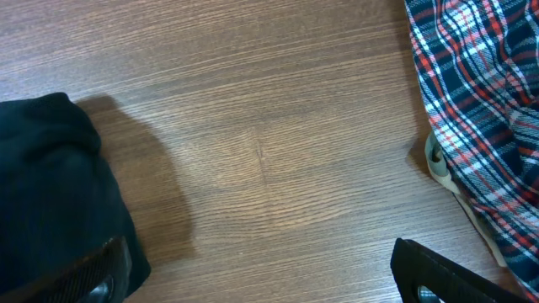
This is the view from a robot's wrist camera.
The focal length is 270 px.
1. How close are the fingertips to the plaid shirt located at (474, 37), distance-wise (m)? A rough figure will do.
Distance is 0.28 m.
